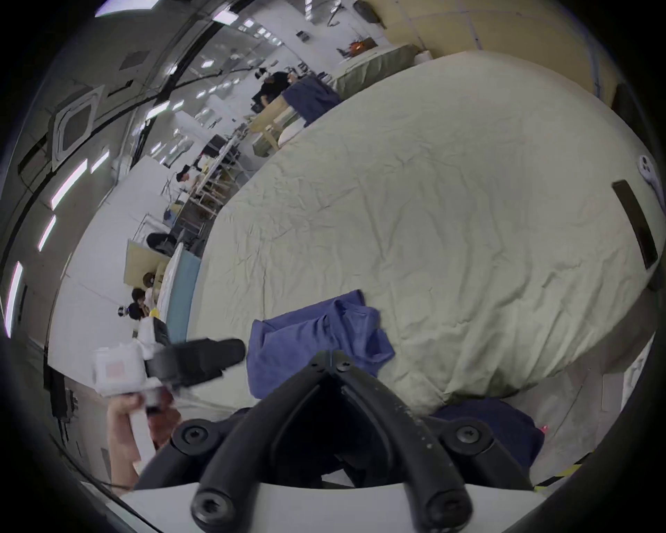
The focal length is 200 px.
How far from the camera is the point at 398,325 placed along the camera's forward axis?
0.252 meters

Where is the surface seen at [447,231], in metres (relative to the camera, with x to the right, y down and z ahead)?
(0.170, -0.053, 0.259)

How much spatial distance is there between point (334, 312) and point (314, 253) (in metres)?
0.157

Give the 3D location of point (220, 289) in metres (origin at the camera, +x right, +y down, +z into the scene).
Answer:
(-0.429, 0.085, 0.665)

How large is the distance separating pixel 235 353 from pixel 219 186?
479.9cm

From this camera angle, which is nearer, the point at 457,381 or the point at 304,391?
the point at 304,391

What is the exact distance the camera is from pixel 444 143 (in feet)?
1.036

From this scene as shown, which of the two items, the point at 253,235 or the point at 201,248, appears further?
the point at 201,248

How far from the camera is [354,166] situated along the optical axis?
1.502 feet

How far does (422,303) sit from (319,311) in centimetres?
17.7

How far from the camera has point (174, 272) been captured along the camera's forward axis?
0.813m

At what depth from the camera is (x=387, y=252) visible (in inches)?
12.17

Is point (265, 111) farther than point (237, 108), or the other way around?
point (237, 108)

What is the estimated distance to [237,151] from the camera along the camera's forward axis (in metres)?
5.731

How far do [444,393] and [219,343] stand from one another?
27.4 centimetres

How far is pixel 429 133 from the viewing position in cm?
35.0

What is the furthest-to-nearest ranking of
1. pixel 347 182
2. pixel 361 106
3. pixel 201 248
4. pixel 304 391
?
pixel 201 248 > pixel 361 106 > pixel 347 182 > pixel 304 391

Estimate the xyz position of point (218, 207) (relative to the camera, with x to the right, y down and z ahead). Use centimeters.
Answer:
(-250.0, -129.3, 369.2)

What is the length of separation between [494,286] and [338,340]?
0.231 m

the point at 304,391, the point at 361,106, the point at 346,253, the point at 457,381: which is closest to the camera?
the point at 304,391

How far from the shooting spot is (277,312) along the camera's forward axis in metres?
0.416

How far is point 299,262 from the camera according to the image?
434 millimetres

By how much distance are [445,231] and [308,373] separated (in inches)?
10.71
